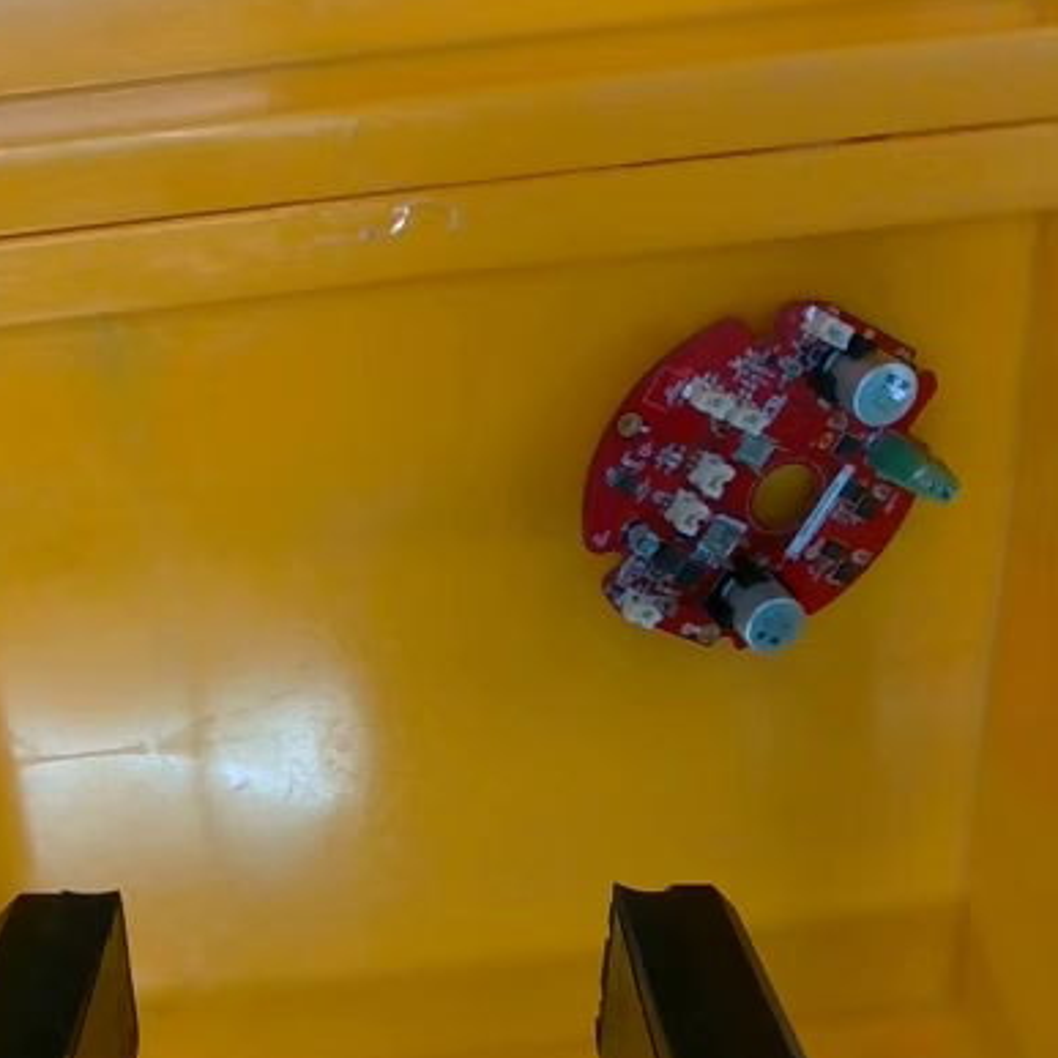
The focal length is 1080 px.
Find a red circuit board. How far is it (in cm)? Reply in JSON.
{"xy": [769, 403], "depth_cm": 25.2}
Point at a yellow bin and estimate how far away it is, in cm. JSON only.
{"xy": [209, 184], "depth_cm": 18.1}
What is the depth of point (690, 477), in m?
0.257
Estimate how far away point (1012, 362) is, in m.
0.265
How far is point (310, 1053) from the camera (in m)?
0.338
